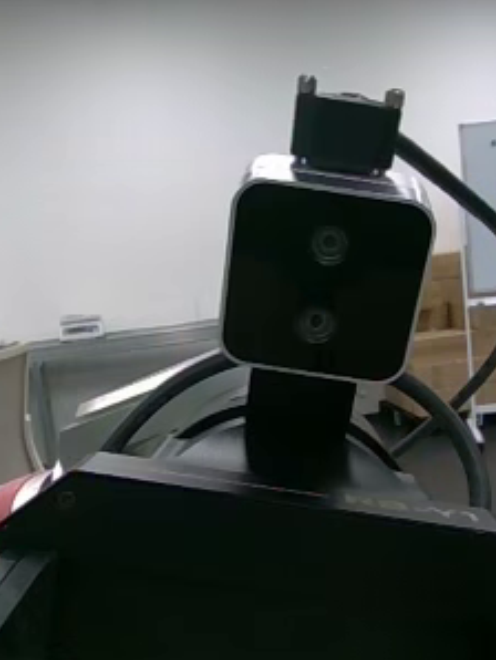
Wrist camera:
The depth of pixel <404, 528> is 6.8 inches.
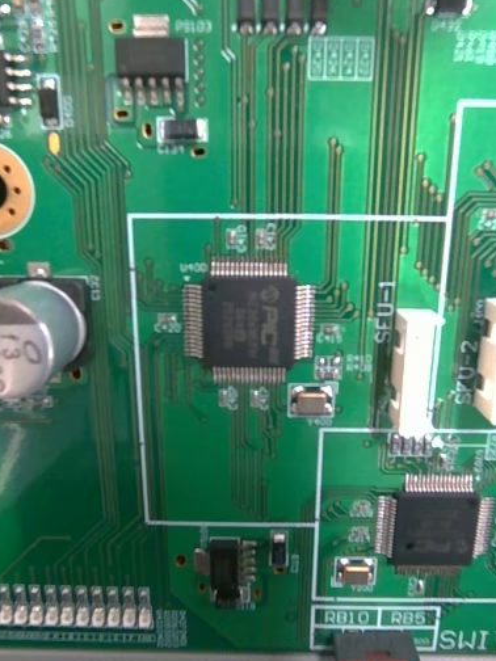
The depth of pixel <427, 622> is 2.5 inches.
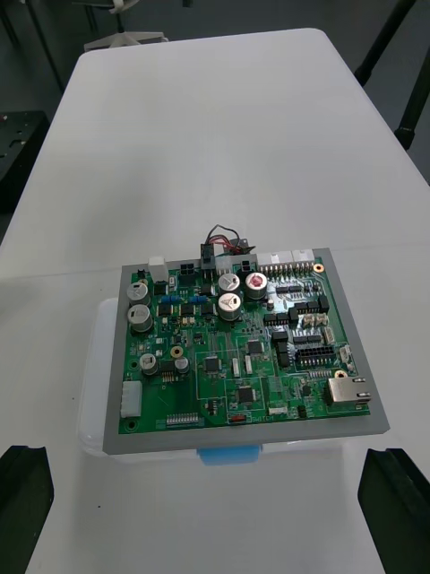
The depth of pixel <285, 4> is 132.6 inches.
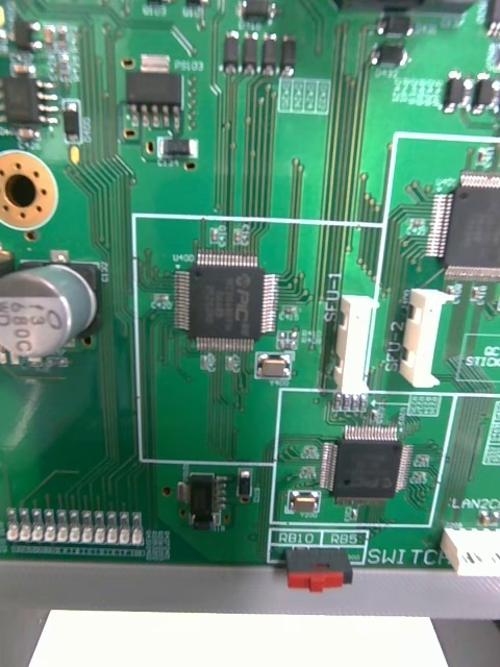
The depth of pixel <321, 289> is 2.2 inches.
